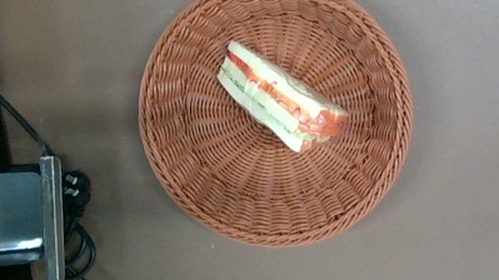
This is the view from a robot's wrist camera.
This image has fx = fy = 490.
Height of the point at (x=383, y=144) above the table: 0.039 metres.
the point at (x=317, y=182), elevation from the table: 0.016 metres.
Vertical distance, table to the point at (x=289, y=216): 0.030 metres.
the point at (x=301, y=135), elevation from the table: 0.131 metres.
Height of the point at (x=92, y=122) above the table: 0.000 metres.
